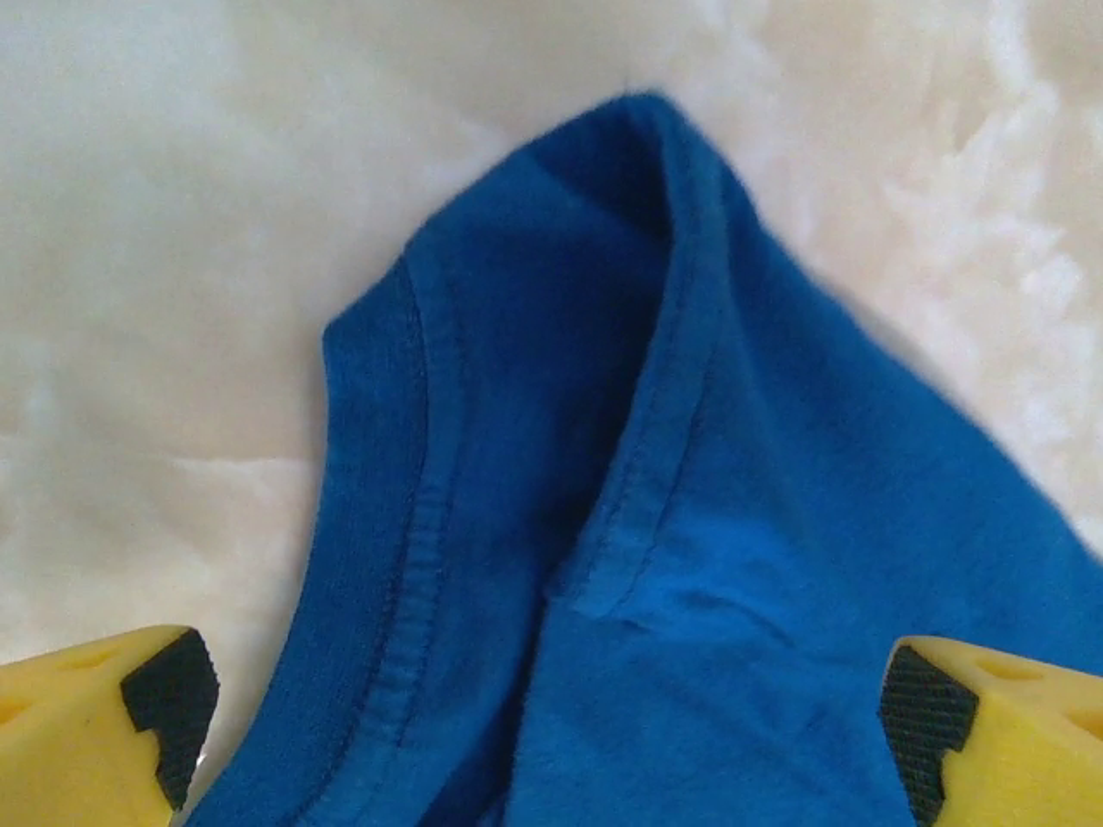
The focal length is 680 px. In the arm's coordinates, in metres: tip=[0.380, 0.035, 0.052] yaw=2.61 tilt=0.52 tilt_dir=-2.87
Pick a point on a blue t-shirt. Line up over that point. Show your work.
Blue t-shirt: pixel (569, 524)
Spot straight below the gripper: (481, 593)
Gap right in the image ≈ 0.018 m
Gap up in the image ≈ 0.012 m
Image right, in the arm's axes = (cos(yaw), sin(yaw)) = (cos(2.61), sin(2.61)) = (-0.862, 0.507)
Image up, in the arm's axes = (-sin(yaw), cos(yaw)) = (-0.507, -0.862)
Move = gap right × image right + gap up × image up = 0.018 × (-0.862, 0.507) + 0.012 × (-0.507, -0.862) = (-0.022, -0.001) m
Goal = tip + move = (0.380, 0.035) + (-0.022, -0.001) = (0.358, 0.034) m
Length of the move = √((-0.022)² + (-0.001)²) = 0.022 m
Lined up before moving (within 0.02 m)? 0.022 ≥ 0.02, so no
